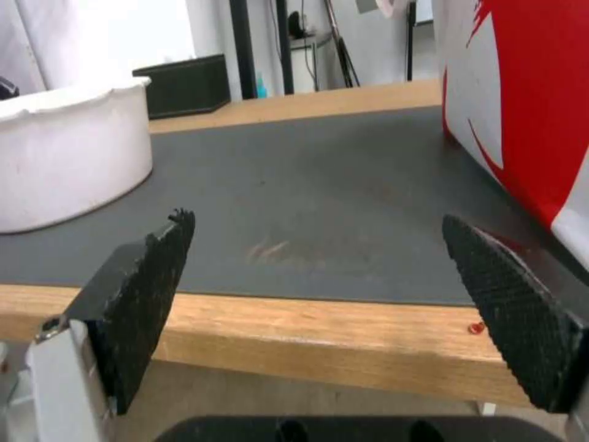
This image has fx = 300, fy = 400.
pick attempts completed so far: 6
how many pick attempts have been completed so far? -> 6 pick attempts
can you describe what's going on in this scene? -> two dark, rough-textured gripper fingers are open in front of a table with a grey surface. a white round container sits on the left and a red and white package is on the right. behind the table there are some black poles and a dark box-like object against a pale background.
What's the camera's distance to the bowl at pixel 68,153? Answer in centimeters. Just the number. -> 29.8
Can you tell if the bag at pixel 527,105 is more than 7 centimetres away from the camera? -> yes
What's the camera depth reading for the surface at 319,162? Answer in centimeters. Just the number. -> 37.2
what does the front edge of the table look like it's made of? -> it looks like it's made of light brown wood.
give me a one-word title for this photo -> workspace
